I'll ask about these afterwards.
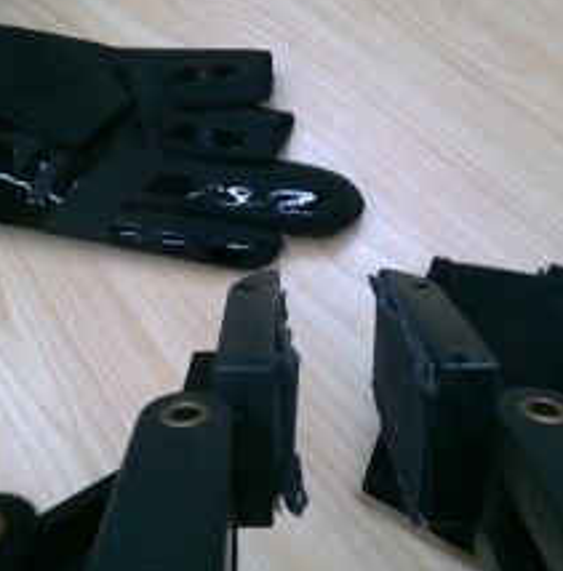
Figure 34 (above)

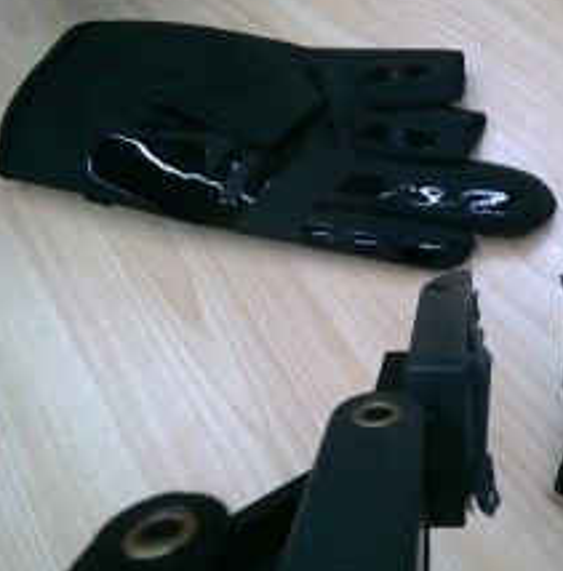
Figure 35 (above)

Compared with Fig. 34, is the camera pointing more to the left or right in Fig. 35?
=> Left.
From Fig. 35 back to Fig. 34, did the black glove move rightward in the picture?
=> No.
